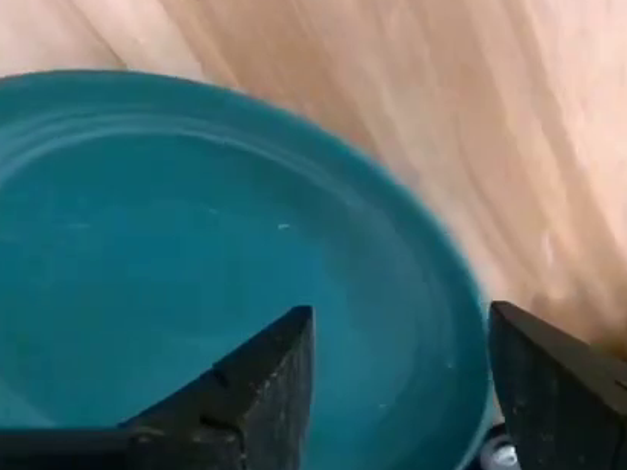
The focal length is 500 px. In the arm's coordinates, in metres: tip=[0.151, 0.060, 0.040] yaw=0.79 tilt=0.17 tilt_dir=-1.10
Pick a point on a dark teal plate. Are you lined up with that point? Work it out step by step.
Dark teal plate: pixel (110, 214)
Where the gripper would land: (399, 231)
Gap right in the picture ≈ -0.084 m
Gap up in the picture ≈ 0.005 m
Picture right, in the arm's axes = (cos(yaw), sin(yaw)) = (cos(0.79), sin(0.79)) = (0.704, 0.710)
Picture up, in the arm's axes = (-sin(yaw), cos(yaw)) = (-0.710, 0.704)
Move = gap right × picture right + gap up × picture up = -0.084 × (0.704, 0.710) + 0.005 × (-0.710, 0.704) = (-0.063, -0.056) m
Goal = tip + move = (0.151, 0.060) + (-0.063, -0.056) = (0.088, 0.004) m
Distance to move = √((-0.063)² + (-0.056)²) = 0.084 m
Lined up (within 0.02 m)? 0.084 ≥ 0.02, so no
